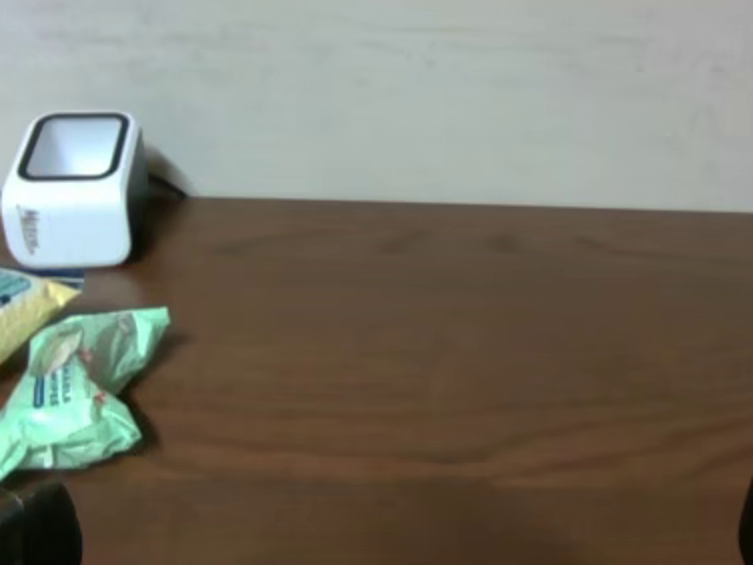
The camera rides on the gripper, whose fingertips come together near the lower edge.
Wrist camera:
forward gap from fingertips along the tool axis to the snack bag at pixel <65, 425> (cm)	17.8
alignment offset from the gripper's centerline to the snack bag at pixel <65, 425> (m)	left 0.157 and down 0.107
